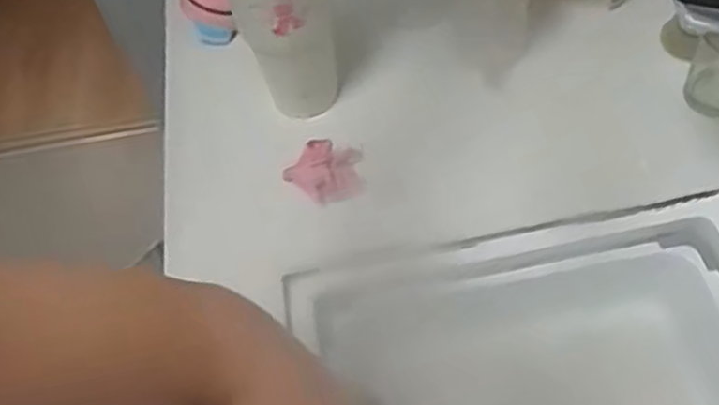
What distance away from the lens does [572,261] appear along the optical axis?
0.657 m

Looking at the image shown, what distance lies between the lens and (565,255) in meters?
0.655

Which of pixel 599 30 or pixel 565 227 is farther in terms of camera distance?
pixel 599 30

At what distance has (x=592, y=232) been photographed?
25.61 inches

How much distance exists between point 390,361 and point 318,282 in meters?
0.112

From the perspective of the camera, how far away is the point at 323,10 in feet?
2.007

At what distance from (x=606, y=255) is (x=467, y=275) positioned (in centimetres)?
12.8

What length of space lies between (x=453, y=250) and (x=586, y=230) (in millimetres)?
121

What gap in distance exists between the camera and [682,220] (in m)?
0.644

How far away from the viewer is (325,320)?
675 mm

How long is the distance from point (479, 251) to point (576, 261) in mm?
90

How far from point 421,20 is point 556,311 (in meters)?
0.312

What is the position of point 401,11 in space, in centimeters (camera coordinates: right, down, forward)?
(4.3, -19.1, 72.1)

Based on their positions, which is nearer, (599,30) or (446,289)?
(446,289)

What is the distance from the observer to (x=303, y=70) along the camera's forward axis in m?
0.685

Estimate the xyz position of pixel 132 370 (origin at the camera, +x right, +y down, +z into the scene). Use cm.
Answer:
(-9.9, 7.3, 33.3)

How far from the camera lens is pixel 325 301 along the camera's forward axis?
2.192 ft

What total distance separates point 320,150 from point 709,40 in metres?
0.391

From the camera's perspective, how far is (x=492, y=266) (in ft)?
2.148

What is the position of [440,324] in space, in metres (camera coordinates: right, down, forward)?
(0.076, 0.113, 0.689)
